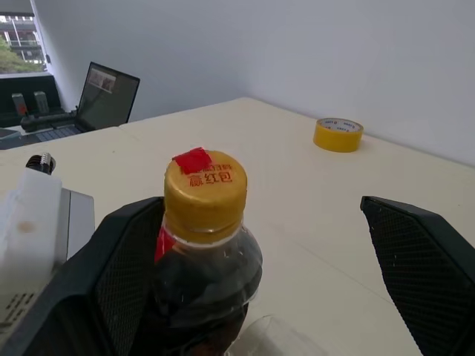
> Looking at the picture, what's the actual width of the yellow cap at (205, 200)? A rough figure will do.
around 0.03 meters
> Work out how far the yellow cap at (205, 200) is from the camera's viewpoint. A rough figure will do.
around 0.09 meters
